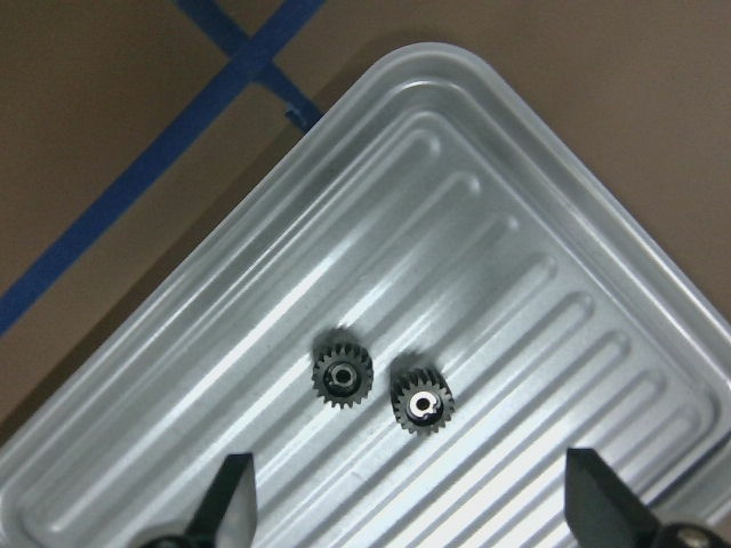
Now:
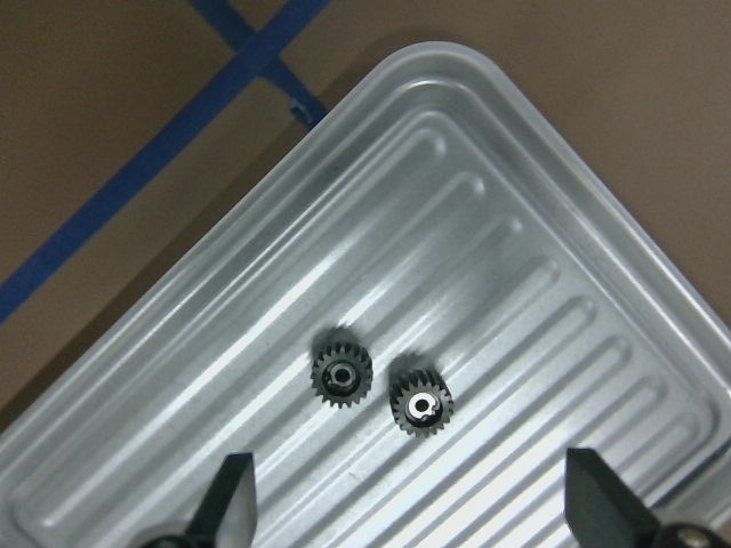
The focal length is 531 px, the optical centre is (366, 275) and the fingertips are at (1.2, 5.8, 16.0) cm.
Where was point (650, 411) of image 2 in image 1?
[650, 404]
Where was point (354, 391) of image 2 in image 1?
[355, 391]
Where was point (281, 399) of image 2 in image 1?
[283, 400]
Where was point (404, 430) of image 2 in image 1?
[406, 429]
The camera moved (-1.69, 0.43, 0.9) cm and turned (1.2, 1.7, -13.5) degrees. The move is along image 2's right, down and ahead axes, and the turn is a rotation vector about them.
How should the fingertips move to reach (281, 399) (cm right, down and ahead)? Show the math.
In image 1: (283, 400)
Lens distortion: small
With the camera's turn undone = (283, 400) rotated by (-1.2, -1.7, 13.5) degrees = (238, 387)
Disparity in x = 238 − 281 = -43 px
Pixels from centre = 238 − 366 = -128 px
Depth = (focal length × move right − pixels from centre × move ahead) / disparity = (531 × (-1.69) − (-128) × 0.9) / (-43) = (-897.39 − (-115.2)) / (-43) = -782.19 / (-43) = 18.2 cm
Right of the camera = (x − centre x) × depth / focal length = (281 − 366) × 18.2 / 531 = -2.9 cm
Down from the camera = (y − centre y) × depth / focal length = (399 − 275) × 18.2 / 531 = 4.3 cm
Offset = (right, down, depth) − fingertips = (-2.9, 4.3, 18.2) − (1.2, 5.8, 16.0) = (-4.1, -1.5, 2.2) cm
Between the fingers? no
